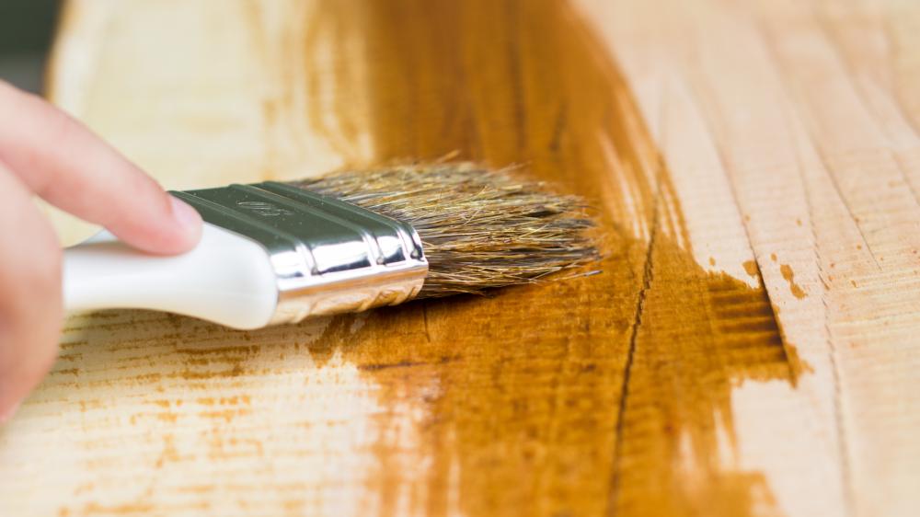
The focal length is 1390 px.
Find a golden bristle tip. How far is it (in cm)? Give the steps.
Position in the image: (474, 223)
Endpoints: (294, 181), (598, 256)
Size in pixels = sqrt((598 - 294)^2 + (256 - 181)^2) = 313 px
Real size: about 7.7 cm
Distance from the camera = focal length * real size / size in pixels = 1390 * 7.7 / 313 = 34.2 cm
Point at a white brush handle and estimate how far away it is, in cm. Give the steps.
Position in the image: (176, 279)
Endpoints: (63, 273), (275, 284)
Size in pixels = sqrt((275 - 63)^2 + (284 - 273)^2) = 212 px
Real size: about 4.7 cm
Distance from the camera = focal length * real size / size in pixels = 1390 * 4.7 / 212 = 30.8 cm
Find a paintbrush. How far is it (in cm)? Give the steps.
Position in the image: (343, 244)
Endpoints: (63, 277), (590, 218)
Size in pixels = sqrt((590 - 63)^2 + (277 - 218)^2) = 530 px
Real size: about 12.4 cm
Distance from the camera = focal length * real size / size in pixels = 1390 * 12.4 / 530 = 32.5 cm
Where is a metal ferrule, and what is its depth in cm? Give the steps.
Position in the image: (318, 247)
Endpoints: (173, 192), (419, 288)
Size in pixels = sqrt((419 - 173)^2 + (288 - 192)^2) = 264 px
Real size: about 6.1 cm
Distance from the camera = focal length * real size / size in pixels = 1390 * 6.1 / 264 = 32.1 cm
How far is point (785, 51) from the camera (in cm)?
44.6
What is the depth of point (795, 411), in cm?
30.1
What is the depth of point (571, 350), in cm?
32.2
